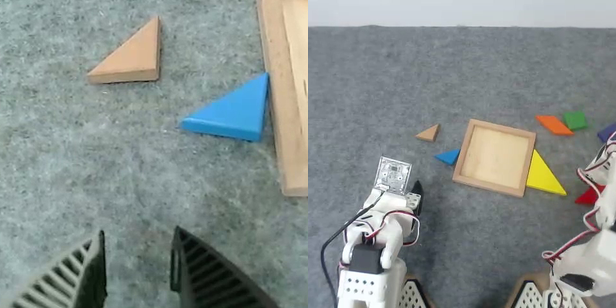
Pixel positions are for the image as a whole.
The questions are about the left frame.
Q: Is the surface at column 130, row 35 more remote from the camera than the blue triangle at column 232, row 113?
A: Yes
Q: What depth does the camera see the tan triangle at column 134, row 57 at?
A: 206mm
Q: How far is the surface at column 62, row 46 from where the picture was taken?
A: 227mm
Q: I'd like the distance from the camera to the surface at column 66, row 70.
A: 219mm
